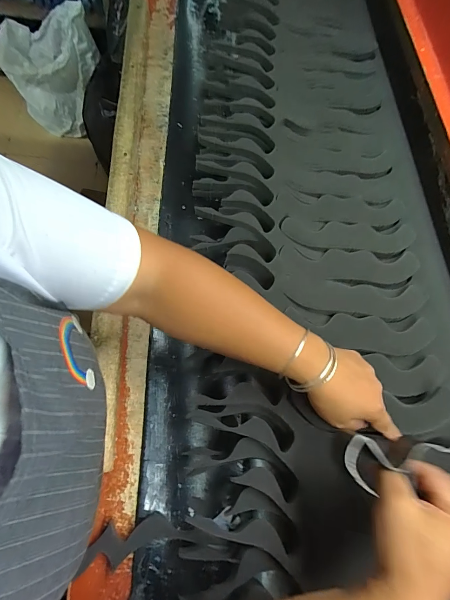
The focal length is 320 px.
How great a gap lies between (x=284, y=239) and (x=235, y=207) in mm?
94

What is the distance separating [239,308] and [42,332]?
175mm

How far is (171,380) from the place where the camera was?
1.513 feet

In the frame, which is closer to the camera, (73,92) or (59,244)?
(59,244)

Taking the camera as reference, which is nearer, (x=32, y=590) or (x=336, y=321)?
(x=32, y=590)

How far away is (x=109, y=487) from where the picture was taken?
394 mm

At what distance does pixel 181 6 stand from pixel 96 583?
1089 mm

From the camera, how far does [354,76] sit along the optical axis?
670mm

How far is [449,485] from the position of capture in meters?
0.273

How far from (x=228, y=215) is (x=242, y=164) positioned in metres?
0.103

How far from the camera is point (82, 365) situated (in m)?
0.258

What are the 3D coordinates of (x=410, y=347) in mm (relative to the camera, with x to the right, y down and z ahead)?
(248, 65, 439)

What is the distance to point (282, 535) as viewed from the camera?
13.68 inches

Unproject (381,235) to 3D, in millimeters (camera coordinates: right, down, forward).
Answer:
(245, -99, 516)

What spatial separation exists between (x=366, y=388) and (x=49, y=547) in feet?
1.009

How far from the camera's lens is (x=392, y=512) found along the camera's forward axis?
0.258m

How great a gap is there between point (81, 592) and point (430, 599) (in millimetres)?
354

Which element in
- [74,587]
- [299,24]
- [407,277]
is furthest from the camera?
[299,24]

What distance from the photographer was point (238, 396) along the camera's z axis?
15.48 inches

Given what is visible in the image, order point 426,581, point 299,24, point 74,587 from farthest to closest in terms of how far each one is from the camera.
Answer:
1. point 299,24
2. point 74,587
3. point 426,581

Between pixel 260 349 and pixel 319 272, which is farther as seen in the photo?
pixel 319 272

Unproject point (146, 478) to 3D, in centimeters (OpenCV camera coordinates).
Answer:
(-10.0, 22.7, 39.8)

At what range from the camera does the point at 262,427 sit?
15.04 inches
